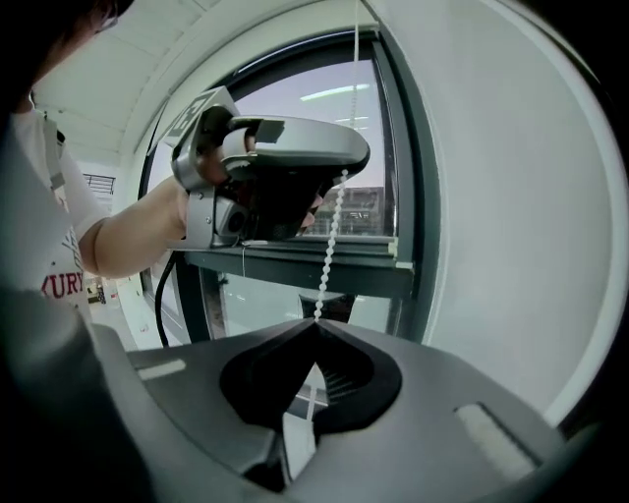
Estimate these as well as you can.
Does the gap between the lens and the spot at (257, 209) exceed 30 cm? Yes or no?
No.
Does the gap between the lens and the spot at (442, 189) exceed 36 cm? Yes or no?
No.
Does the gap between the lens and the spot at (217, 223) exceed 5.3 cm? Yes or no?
Yes.
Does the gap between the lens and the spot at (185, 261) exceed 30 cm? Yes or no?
Yes.
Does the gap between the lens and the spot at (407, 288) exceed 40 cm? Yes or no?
No.
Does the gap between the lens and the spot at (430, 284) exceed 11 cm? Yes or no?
Yes.
